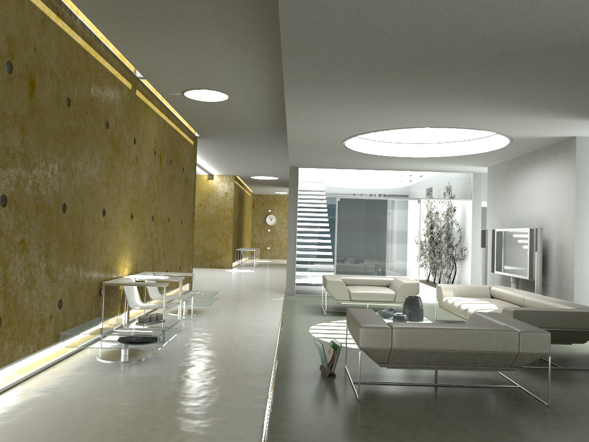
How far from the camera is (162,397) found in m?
3.86

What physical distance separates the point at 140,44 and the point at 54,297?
2.84 meters

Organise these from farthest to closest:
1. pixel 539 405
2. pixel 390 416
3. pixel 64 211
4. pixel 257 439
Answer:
pixel 64 211, pixel 539 405, pixel 390 416, pixel 257 439

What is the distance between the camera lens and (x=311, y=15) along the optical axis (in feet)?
11.0

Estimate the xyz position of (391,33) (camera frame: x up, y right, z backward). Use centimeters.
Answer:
(132, 69, -359)

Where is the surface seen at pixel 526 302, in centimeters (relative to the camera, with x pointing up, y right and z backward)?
(-102, 292, -641)

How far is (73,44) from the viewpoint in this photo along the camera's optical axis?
488cm

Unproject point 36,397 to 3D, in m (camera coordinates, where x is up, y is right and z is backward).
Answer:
(-1.31, -1.92, -3.79)

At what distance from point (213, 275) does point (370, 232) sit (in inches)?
230

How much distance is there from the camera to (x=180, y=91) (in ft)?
24.4

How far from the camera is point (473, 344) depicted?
12.8 ft

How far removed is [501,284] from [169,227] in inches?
236

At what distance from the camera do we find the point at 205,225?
17.9 metres

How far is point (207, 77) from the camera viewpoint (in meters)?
6.72

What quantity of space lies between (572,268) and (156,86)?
6235mm

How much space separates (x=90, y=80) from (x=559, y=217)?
20.8 ft

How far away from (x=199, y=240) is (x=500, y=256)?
11505 millimetres

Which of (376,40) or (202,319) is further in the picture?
(202,319)

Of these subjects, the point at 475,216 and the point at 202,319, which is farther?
the point at 475,216

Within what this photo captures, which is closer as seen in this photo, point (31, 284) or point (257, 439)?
point (257, 439)

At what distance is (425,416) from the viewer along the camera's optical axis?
3.63 m

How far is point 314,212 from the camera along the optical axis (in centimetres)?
1082

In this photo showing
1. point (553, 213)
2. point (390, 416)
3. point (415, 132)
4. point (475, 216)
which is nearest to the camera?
point (390, 416)
